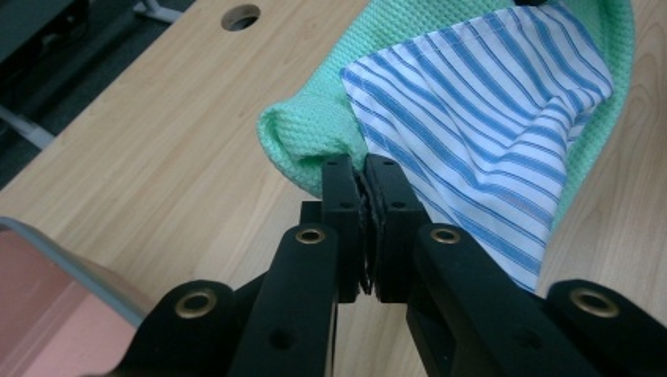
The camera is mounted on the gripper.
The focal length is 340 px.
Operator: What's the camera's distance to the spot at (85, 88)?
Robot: 148.4 centimetres
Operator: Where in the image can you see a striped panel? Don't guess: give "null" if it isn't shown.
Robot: (480, 134)
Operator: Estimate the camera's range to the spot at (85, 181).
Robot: 32.8 centimetres
